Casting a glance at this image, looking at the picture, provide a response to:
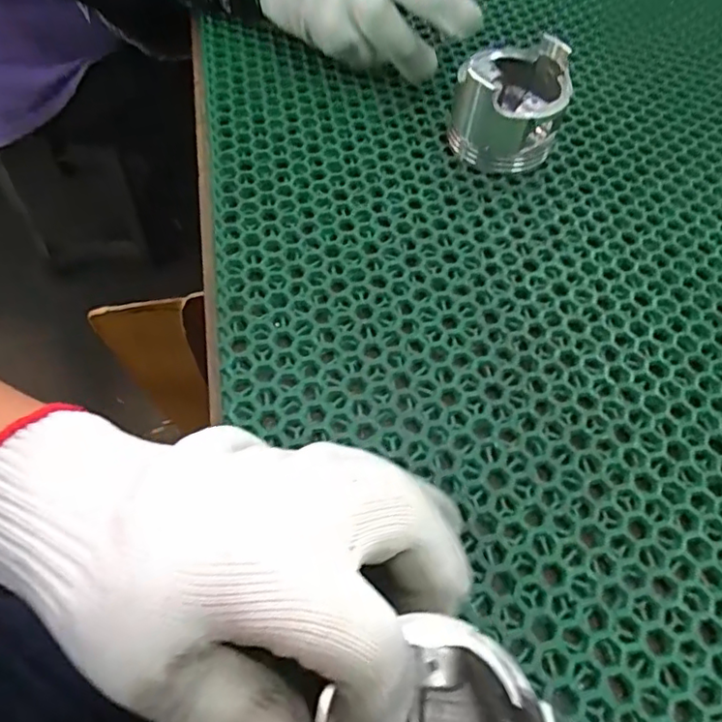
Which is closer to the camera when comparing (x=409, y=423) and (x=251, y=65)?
(x=409, y=423)

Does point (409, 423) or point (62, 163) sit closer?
point (409, 423)

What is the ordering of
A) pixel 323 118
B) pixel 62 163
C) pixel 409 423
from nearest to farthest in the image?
pixel 409 423
pixel 323 118
pixel 62 163

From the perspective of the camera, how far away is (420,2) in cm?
33.5

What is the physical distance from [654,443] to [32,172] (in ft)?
4.104

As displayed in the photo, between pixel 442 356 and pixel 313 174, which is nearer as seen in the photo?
pixel 442 356

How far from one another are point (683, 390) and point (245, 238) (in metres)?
0.233

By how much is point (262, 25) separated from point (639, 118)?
0.868 ft

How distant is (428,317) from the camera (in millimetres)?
295

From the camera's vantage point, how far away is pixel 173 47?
70.5cm

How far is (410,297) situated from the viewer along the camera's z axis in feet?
0.987

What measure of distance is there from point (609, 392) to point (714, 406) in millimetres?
49

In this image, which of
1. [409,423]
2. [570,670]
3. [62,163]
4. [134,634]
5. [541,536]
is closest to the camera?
[134,634]

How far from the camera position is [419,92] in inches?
15.36

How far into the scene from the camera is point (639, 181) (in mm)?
354

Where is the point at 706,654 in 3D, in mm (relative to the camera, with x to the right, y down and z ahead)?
(128, 109, 217)

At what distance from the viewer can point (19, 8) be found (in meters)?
0.594

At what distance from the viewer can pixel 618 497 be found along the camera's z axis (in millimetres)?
249

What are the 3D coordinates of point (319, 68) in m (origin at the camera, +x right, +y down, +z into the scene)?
(-0.028, -0.199, 0.397)

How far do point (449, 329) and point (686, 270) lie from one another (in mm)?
139

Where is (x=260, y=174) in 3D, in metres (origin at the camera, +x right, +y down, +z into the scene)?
(-0.058, -0.108, 0.339)

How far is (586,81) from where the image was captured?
15.84 inches

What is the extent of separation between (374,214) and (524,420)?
14.4cm
